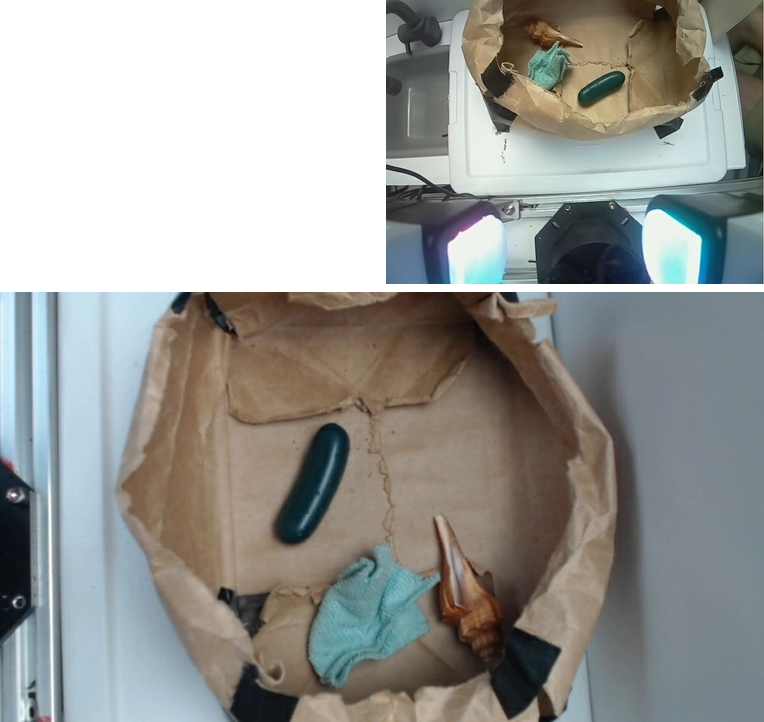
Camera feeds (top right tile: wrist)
> Grasp planning: width of the cucumber toy at x=602, y=88 in mm? Roughly is fine. Number only.
26
> distance the seashell at x=548, y=35 and the blue cloth at x=548, y=65
Answer in mm. Roughly is fine. Number only.
45
> I need the length of the cucumber toy at x=602, y=88. Answer in mm. Roughly is fine. Number only.
73
